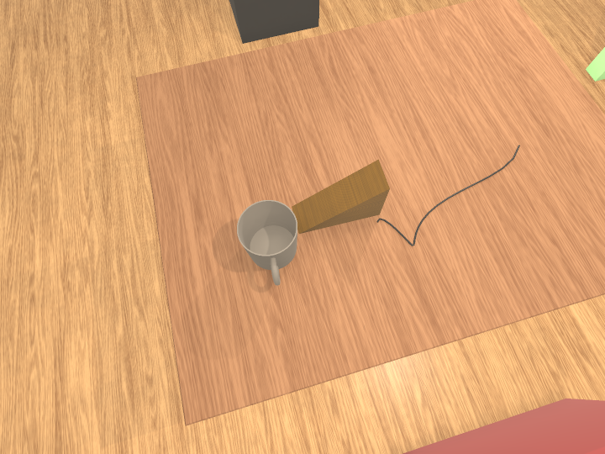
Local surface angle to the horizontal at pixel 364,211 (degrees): 90
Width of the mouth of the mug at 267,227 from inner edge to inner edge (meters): 0.10
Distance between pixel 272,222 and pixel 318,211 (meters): 0.09
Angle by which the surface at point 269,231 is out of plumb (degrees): 89
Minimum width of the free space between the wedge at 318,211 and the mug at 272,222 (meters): 0.01
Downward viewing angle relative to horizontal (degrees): 67
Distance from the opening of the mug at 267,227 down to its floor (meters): 0.09
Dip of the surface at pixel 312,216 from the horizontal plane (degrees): 33
